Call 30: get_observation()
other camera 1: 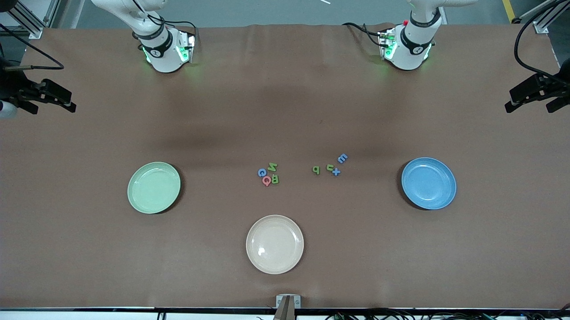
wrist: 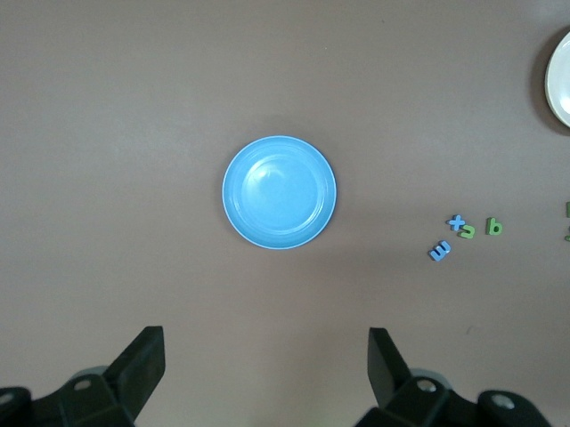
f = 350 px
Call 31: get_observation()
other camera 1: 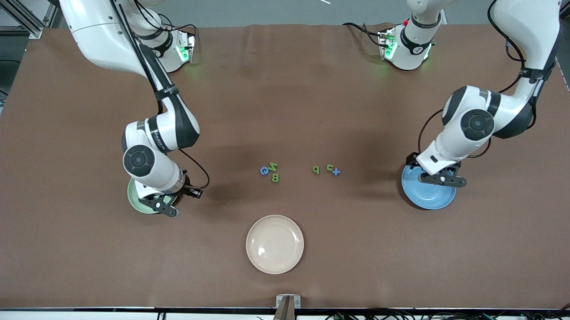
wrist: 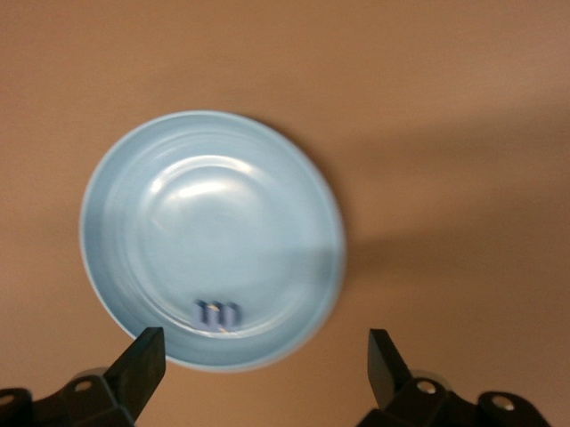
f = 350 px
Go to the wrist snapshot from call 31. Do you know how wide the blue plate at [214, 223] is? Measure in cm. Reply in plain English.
The blue plate at [214, 223]: about 20.0 centimeters.
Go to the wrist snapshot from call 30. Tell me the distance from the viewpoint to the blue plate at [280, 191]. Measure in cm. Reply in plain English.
62.4 centimeters or so.
